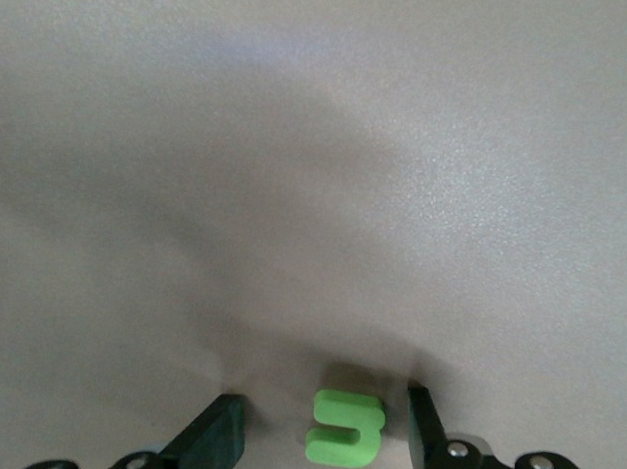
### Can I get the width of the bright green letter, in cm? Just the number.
2.2

